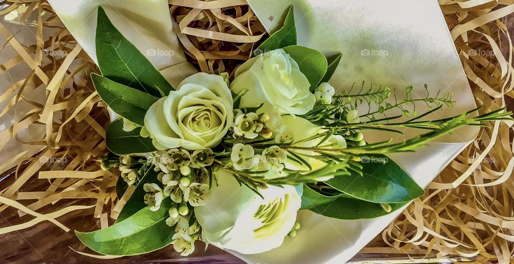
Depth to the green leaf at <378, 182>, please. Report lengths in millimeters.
approximately 275 mm

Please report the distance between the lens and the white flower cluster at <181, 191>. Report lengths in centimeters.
approximately 24.9 cm

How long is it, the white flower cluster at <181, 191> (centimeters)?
approximately 5.1 cm

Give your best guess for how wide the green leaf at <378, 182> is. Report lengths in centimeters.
approximately 2.6 cm

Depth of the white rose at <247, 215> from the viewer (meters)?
approximately 0.241 m

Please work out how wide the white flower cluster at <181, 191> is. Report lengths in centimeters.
approximately 3.1 cm

